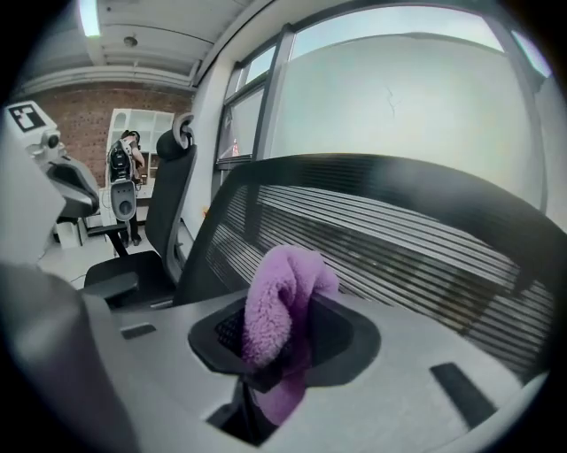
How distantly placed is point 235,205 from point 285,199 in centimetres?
10.1

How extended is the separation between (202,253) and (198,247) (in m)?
0.02

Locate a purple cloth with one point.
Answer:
(282, 297)

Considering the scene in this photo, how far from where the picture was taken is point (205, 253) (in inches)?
8.70

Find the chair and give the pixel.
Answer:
[407, 238]

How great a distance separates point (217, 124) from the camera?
138.4 centimetres

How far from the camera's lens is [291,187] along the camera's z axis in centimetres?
15.8

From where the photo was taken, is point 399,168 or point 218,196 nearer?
point 399,168

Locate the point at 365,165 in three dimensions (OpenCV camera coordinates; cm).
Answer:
(7.4, -5.1, 10.7)

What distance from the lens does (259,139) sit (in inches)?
35.41

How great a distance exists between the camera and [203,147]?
1.38 m

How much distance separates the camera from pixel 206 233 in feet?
0.76

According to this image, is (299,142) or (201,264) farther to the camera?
(299,142)

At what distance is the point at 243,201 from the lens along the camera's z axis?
0.21 m

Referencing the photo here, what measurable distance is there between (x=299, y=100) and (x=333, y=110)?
0.31 metres

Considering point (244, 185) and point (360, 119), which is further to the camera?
point (360, 119)

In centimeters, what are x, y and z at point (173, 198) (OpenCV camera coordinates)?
(-38.9, -7.8, 38.0)

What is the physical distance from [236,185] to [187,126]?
1.669 feet

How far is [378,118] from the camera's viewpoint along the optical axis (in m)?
0.48
